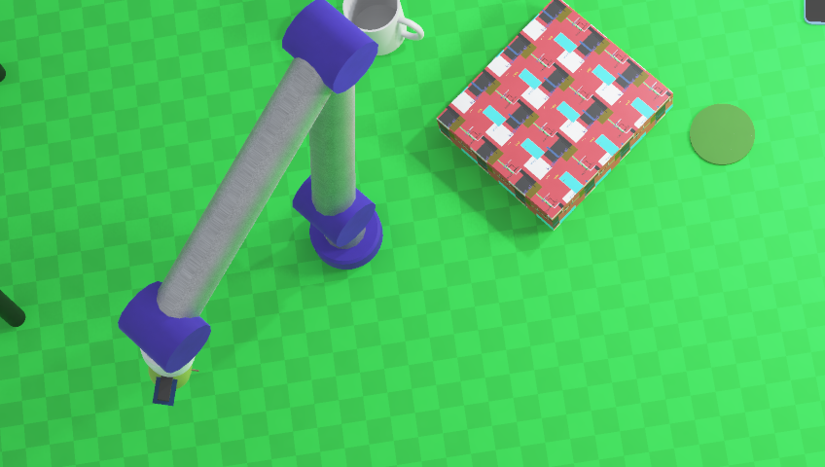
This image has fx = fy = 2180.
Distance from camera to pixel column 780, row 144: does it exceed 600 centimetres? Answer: no
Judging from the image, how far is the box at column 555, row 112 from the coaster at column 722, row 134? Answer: 24 centimetres
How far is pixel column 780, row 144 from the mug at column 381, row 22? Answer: 61 centimetres
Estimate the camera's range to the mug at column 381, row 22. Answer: 321 centimetres
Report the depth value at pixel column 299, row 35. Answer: 256 centimetres
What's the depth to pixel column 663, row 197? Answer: 309 centimetres
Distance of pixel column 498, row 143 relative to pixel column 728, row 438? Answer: 52 centimetres
